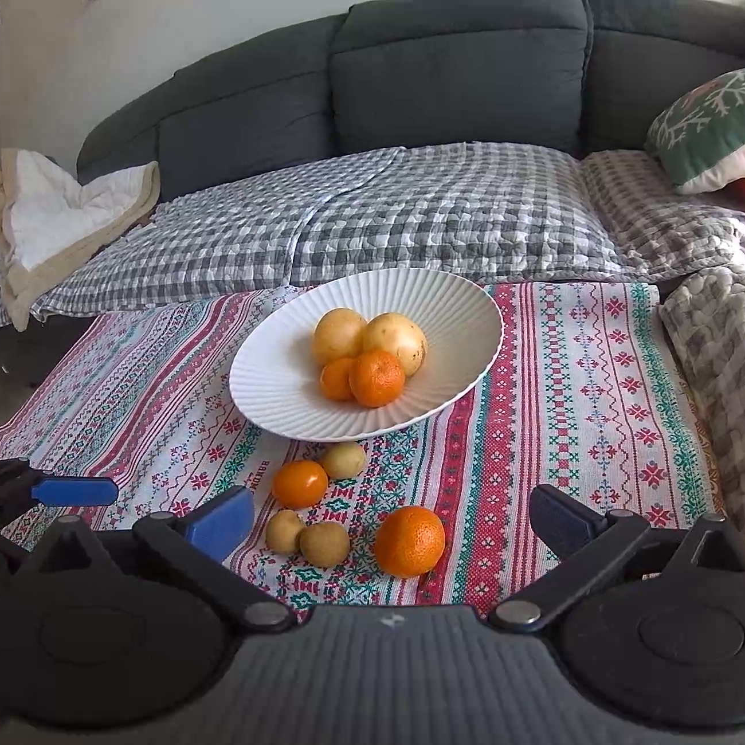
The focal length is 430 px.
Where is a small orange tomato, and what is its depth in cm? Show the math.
Pixel: (301, 482)
Edges: (271, 490), (328, 478)
Size in pixels = sqrt((328 - 271)^2 + (490 - 478)^2) = 58 px
Real size: about 3.6 cm
Depth = focal length * real size / size in pixels = 430 * 3.6 / 58 = 26.7 cm
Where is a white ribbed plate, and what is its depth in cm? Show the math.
Pixel: (275, 373)
Edges: (230, 388), (501, 321)
Size in pixels = sqrt((501 - 230)^2 + (388 - 321)^2) = 279 px
Real size: about 20.6 cm
Depth = focal length * real size / size in pixels = 430 * 20.6 / 279 = 31.7 cm
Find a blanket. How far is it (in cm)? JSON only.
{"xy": [39, 254], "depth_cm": 81.2}
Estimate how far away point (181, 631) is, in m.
0.047
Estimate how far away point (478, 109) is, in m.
0.705
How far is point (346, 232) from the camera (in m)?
0.469
